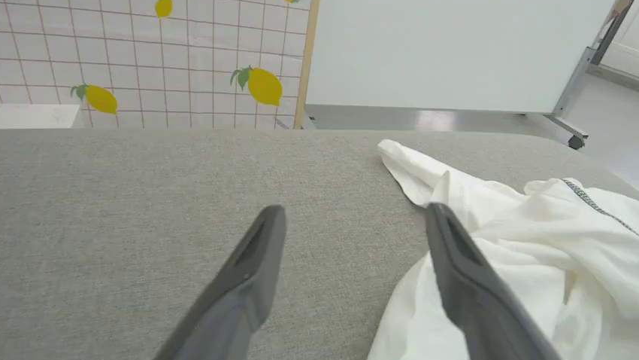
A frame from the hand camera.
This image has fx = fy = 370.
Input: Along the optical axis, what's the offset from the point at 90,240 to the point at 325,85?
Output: 89.9cm
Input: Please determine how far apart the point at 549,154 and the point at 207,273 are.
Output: 47.8cm
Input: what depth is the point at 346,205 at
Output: 29.8cm
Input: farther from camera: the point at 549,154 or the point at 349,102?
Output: the point at 349,102
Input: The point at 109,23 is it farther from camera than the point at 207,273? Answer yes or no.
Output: yes
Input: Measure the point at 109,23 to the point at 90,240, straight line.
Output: 64.7cm
